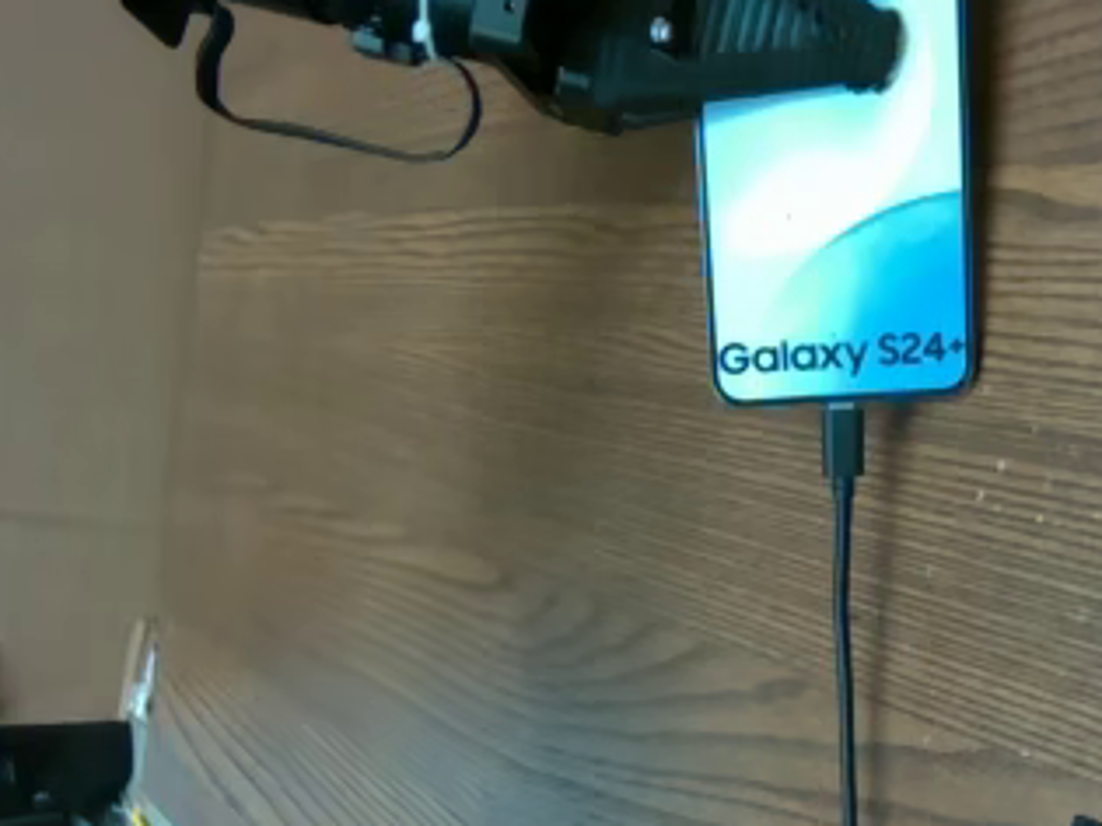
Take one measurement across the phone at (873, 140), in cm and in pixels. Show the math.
Physical size ≈ 7.4 cm
Edges: (702, 146), (968, 137)
Size in pixels = √((968 - 702)² + (146 - 137)²) = 266 px
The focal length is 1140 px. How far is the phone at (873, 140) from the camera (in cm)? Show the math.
Depth = focal length · physical size / size in pixels = 1140 · 7.4 / 266 = 31.7 cm
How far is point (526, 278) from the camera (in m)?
0.510
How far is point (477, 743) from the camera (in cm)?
51.7
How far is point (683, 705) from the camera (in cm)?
41.7
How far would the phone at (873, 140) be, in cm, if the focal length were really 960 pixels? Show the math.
Depth = focal length · physical size / size in pixels = 960 · 7.4 / 266 = 26.7 cm
